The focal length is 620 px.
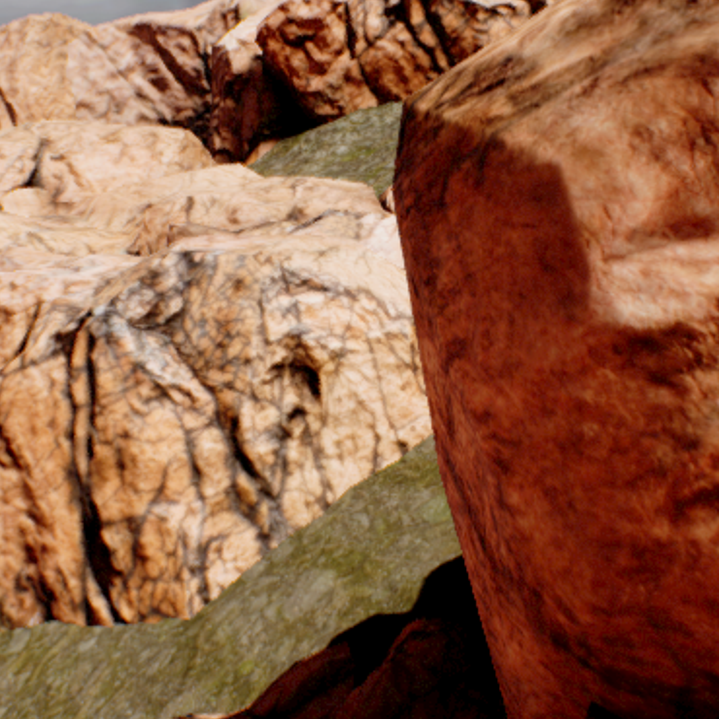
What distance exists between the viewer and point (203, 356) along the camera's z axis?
17327 millimetres

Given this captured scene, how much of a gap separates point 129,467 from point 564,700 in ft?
50.3

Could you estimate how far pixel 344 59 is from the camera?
52096 mm

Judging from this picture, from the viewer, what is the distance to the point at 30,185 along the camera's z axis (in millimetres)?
48044

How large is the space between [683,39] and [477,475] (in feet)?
6.49

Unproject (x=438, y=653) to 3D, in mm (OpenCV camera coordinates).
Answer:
(1327, 4710, 10700)

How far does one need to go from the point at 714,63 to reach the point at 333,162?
157 feet

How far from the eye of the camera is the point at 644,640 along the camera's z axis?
2165mm

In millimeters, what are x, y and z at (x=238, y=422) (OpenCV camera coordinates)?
(-3036, 1496, 16331)

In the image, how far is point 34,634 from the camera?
1772 cm

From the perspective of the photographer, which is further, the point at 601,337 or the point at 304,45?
the point at 304,45

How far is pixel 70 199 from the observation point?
4798 centimetres

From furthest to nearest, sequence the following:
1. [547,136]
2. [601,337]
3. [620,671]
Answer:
[620,671], [547,136], [601,337]

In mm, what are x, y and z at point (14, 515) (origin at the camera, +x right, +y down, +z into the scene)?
(-9383, 4132, 18255)

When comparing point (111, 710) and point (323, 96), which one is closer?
point (111, 710)

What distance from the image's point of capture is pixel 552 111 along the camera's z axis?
212 centimetres

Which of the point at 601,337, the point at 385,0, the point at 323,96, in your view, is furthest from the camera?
the point at 323,96

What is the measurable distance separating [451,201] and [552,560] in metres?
1.50

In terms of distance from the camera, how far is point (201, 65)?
7212 centimetres

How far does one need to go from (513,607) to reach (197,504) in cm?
1431

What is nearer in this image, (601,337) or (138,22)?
(601,337)

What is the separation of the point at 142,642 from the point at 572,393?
15988mm

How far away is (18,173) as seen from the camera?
4699 cm
